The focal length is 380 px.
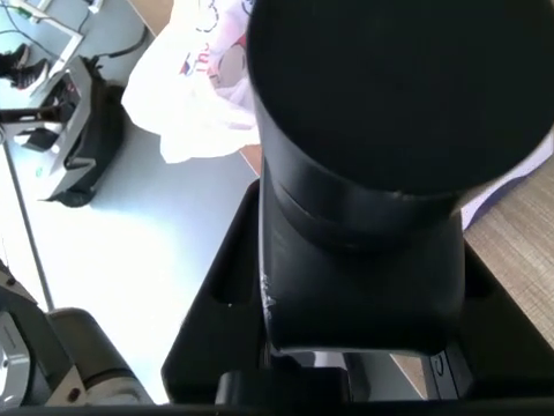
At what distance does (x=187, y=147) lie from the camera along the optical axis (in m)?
0.372

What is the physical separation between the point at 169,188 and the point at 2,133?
75.3cm

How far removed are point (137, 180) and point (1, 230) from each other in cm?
122.7

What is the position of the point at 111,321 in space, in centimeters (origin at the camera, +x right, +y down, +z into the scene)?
(-70.7, 48.9, 165.3)

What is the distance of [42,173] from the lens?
5.715ft

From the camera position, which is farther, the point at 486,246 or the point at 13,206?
the point at 13,206

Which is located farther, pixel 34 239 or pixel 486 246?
pixel 34 239

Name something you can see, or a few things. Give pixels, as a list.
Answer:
- cap [405,116]

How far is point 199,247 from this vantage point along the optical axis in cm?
142.3

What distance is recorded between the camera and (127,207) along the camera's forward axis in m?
1.732

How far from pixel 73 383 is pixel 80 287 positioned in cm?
159.9

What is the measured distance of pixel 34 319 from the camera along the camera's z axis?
0.484 metres

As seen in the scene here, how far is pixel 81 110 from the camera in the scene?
5.420 ft

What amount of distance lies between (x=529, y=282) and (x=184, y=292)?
1.314 m

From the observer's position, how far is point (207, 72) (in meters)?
0.430

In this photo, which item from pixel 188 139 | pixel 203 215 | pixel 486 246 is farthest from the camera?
pixel 203 215

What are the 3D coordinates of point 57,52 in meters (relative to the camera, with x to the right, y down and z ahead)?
(-1.336, -0.948, 2.357)

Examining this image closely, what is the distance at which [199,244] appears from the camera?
56.13 inches
